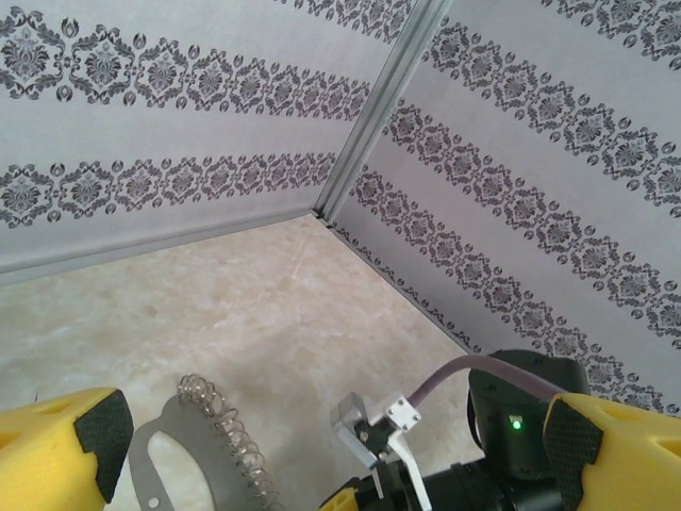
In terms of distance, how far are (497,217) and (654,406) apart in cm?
34.6

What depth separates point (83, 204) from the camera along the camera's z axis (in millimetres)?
445

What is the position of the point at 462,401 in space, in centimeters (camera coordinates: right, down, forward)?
(17.0, 18.9, 55.1)

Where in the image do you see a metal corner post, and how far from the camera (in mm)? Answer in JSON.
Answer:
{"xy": [372, 108], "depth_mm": 722}

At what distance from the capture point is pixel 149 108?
0.43 m

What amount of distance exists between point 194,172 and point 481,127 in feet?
1.42

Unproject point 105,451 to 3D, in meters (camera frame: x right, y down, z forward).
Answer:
(-0.048, 0.040, 0.087)

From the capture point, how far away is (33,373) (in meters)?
0.34

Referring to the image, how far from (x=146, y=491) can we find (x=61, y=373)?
0.13 metres

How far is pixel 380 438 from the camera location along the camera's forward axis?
0.27 metres

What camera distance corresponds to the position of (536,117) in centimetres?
59.8

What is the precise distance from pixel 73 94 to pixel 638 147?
0.65 metres

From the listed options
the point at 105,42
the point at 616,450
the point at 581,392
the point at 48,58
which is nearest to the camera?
the point at 616,450

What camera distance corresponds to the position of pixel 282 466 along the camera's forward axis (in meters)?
0.38

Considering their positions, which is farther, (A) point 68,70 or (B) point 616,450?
(A) point 68,70

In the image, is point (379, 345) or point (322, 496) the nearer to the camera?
point (322, 496)

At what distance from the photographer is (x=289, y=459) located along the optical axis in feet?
1.27

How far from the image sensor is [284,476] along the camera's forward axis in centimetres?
37.1
